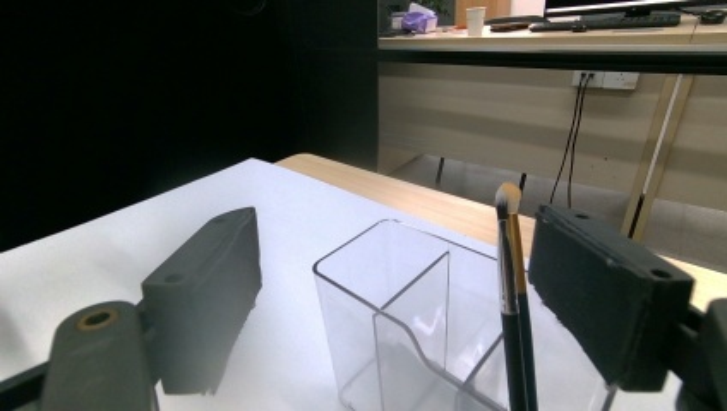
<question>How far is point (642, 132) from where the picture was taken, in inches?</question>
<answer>Point (642, 132) has a depth from the camera of 45.0 inches.</answer>
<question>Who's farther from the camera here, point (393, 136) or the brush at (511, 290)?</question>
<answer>Seen from the camera, of point (393, 136) and the brush at (511, 290) the further one is point (393, 136).</answer>
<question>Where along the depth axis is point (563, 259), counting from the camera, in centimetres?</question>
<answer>The estimated depth of point (563, 259) from the camera is 8.9 centimetres.</answer>
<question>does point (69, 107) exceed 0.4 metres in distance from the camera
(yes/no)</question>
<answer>Yes</answer>
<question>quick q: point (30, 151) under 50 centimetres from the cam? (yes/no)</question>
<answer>No</answer>
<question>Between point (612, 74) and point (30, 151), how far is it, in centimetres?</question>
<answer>Measured point to point, point (30, 151) and point (612, 74) are 157.7 centimetres apart.</answer>
